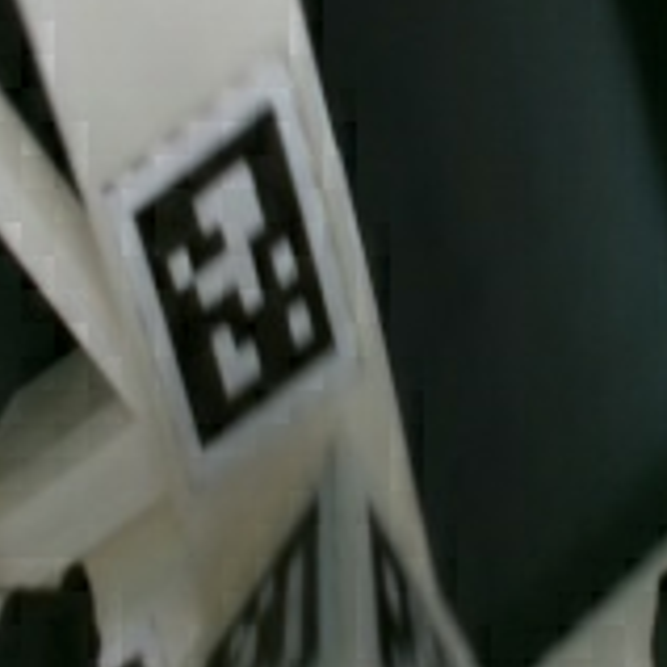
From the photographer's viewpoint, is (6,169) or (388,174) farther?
(388,174)

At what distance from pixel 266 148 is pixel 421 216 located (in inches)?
4.28

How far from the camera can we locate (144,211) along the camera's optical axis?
0.280ft

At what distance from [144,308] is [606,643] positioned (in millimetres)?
173

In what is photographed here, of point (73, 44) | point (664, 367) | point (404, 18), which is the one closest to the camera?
point (73, 44)

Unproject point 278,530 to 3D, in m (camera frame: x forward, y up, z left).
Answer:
(0.090, -0.015, 0.007)

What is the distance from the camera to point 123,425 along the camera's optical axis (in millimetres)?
96

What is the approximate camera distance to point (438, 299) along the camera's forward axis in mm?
193

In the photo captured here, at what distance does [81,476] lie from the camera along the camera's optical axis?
0.316ft

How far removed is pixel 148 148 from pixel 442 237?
0.389 feet

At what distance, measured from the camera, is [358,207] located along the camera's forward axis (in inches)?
7.34

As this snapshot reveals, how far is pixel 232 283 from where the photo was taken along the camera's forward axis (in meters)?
0.087

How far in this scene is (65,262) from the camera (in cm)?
9.2

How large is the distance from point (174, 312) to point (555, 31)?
0.132m

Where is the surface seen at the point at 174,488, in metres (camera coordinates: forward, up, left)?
(0.092, -0.012, 0.022)

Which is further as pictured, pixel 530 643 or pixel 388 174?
pixel 530 643

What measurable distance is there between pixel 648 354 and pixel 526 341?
37 mm

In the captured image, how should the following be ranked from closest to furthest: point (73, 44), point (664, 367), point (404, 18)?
point (73, 44) → point (404, 18) → point (664, 367)

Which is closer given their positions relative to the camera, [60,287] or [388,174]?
[60,287]

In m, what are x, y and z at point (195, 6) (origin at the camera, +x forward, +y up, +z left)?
(0.082, 0.023, 0.017)

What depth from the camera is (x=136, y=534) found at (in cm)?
9.6

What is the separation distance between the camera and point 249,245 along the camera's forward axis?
0.284ft

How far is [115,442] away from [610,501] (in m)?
0.164
